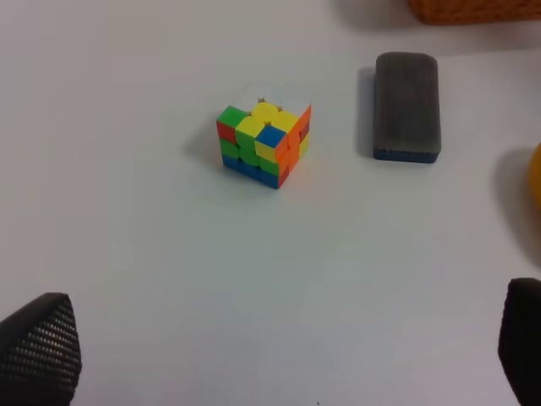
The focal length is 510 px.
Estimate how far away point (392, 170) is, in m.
0.306
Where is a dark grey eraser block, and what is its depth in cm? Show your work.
Position in the image: (407, 106)
Endpoints: (374, 107), (439, 107)
Apparent size = 439 - 374 = 65 px
Actual size ≈ 3.9 cm
Depth = focal length * actual size / apparent size = 510 * 3.9 / 65 = 30.6 cm
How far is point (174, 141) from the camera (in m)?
0.322
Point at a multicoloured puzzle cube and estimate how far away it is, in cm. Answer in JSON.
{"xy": [263, 144], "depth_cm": 26.9}
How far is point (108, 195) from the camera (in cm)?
30.0
